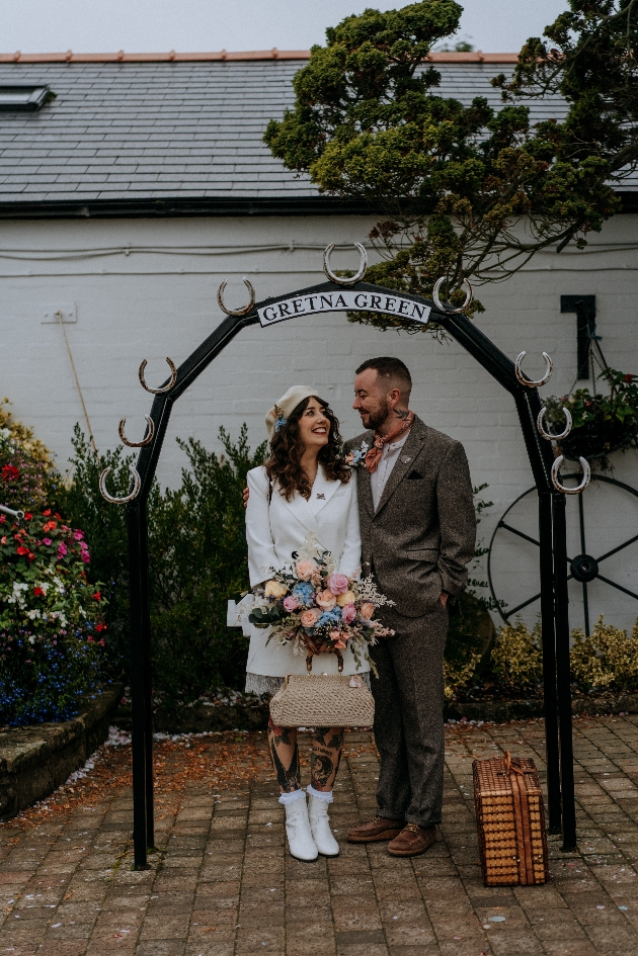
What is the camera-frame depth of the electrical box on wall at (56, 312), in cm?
679.7
